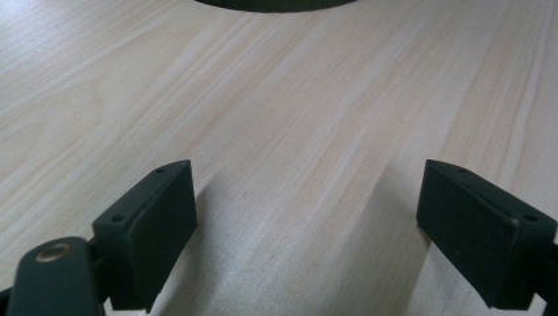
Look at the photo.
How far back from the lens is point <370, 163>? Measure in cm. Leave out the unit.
11.5
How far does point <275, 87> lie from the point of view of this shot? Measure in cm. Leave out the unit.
13.4
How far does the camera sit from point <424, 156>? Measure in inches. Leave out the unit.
4.6
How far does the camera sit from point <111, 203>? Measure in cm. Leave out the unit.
10.6
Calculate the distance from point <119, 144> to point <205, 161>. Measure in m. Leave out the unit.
0.038
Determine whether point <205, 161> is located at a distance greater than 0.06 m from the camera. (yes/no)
Yes
